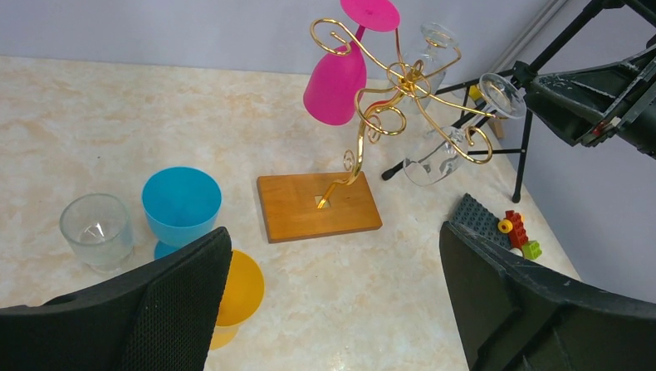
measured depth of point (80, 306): 6.9 cm.
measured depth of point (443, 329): 61.4 cm.
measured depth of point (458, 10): 81.2 cm.
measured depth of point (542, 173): 92.2 cm.
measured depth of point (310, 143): 73.8 cm.
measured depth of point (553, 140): 88.9 cm.
